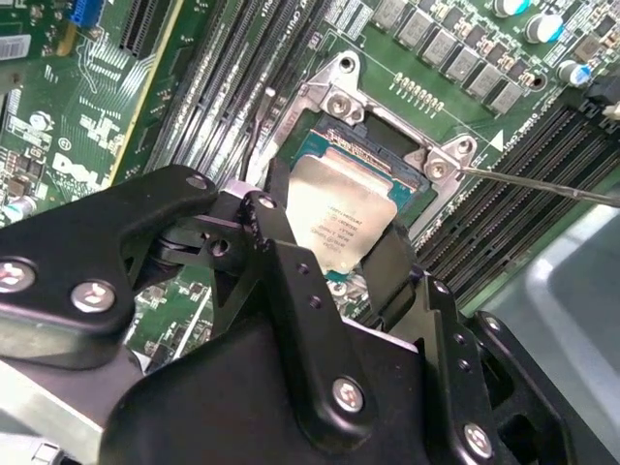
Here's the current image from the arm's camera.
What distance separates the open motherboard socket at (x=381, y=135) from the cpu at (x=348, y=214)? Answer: roughly 0.034 m
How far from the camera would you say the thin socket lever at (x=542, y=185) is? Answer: roughly 0.114 m
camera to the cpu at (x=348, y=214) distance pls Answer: roughly 0.145 m
